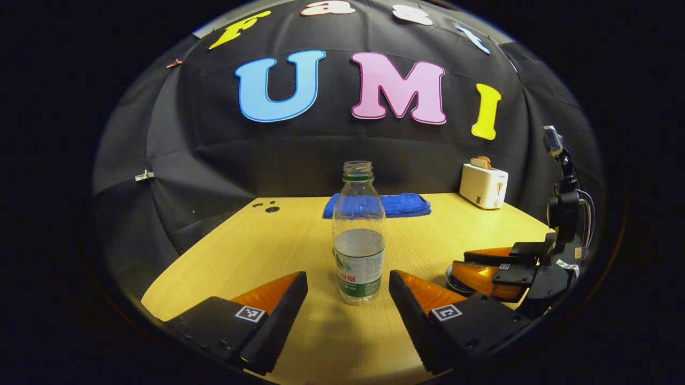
the spot at (360,213) depth (inches) = 6.0
the spot at (341,301) distance to camera (inches) = 7.9
depth excess of the spot at (437,116) over the spot at (405,244) (inches) = 5.2
range the spot at (383,149) to the spot at (308,76) (inches) = 14.0
